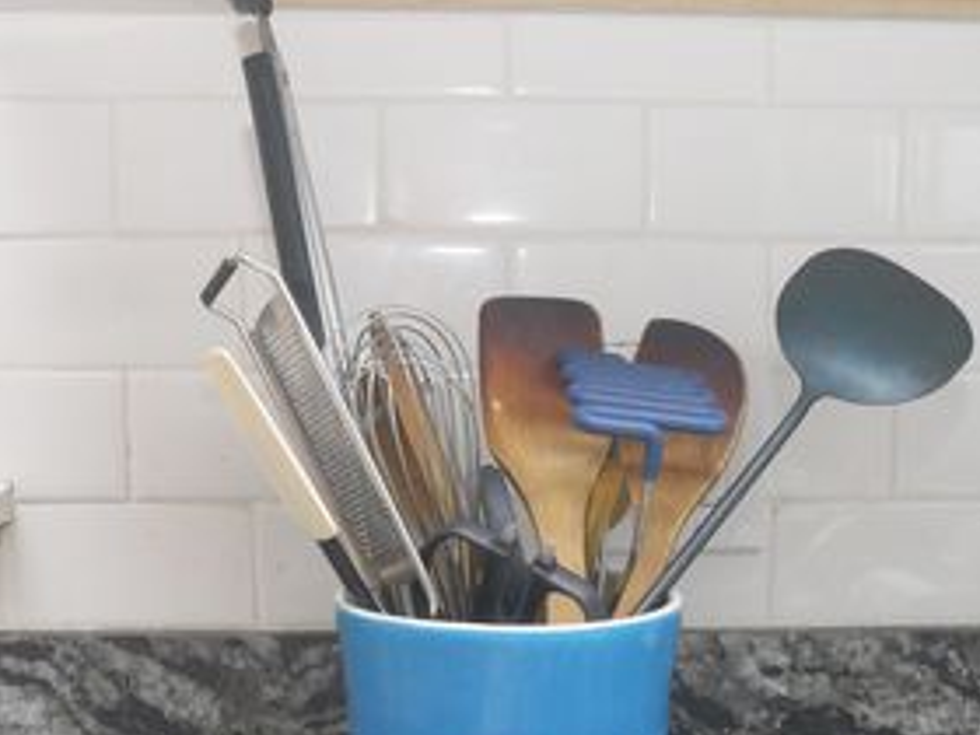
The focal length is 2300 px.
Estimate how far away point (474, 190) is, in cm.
121.8
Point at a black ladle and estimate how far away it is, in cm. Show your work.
Position in the image: (845, 362)
Opposite edges: (638, 610), (918, 278)
Size in the image = √((918 − 638)² + (610 − 278)²) = 434 px
Physical size ≈ 21.5 cm
Distance from the camera = focal length × physical size ÷ size in the image = 2300 × 21.5 ÷ 434 = 113.9 cm
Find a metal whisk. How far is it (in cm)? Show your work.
Position in the image: (421, 432)
Opposite edges: (390, 309), (463, 614)
Size in the image = √((463 − 390)² + (614 − 309)²) = 314 px
Physical size ≈ 15.1 cm
Distance from the camera = focal length × physical size ÷ size in the image = 2300 × 15.1 ÷ 314 = 110.6 cm
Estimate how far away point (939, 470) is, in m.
1.256
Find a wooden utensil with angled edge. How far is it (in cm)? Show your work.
Position in the image: (540, 418)
Opposite edges: (523, 299), (572, 621)
Size in the image = √((572 − 523)² + (621 − 299)²) = 326 px
Physical size ≈ 15.2 cm
Distance from the camera = focal length × physical size ÷ size in the image = 2300 × 15.2 ÷ 326 = 107.2 cm
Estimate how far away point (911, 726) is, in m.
1.257
